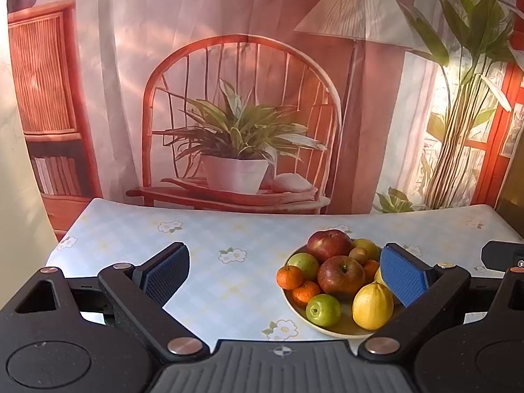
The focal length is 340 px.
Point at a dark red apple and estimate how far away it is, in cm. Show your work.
Location: (323, 244)
Endpoints: (308, 251), (349, 237)
Apparent size = √((349 − 308)² + (251 − 237)²) = 43 px
Actual size ≈ 6.5 cm
Distance = focal length × actual size / apparent size = 340 × 6.5 / 43 = 51.4 cm
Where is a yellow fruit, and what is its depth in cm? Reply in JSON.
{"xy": [373, 306], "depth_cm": 37.9}
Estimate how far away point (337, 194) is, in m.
0.769
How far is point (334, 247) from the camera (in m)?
0.479
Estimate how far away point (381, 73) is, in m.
0.633
